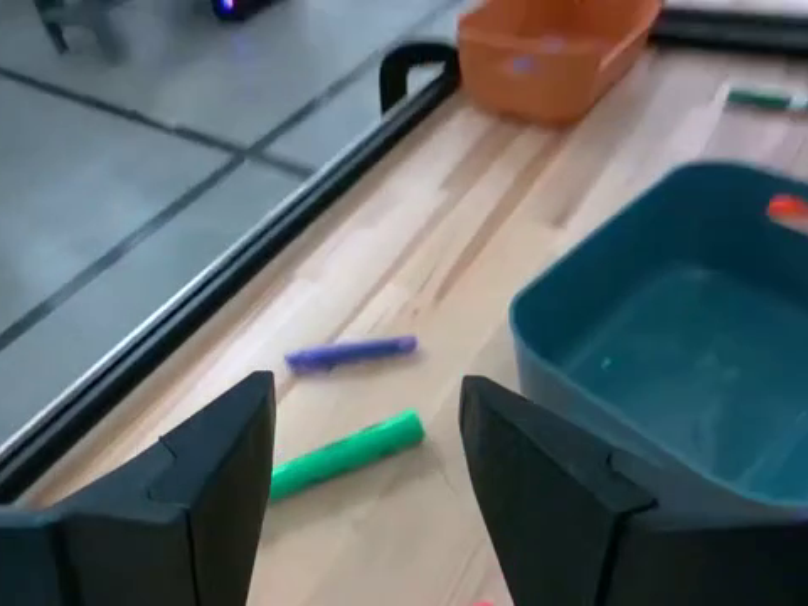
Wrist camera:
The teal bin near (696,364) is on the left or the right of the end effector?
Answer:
right
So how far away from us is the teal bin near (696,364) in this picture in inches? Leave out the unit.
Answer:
12.7
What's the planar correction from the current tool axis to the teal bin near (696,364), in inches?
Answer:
right: 8.2; down: 3.4
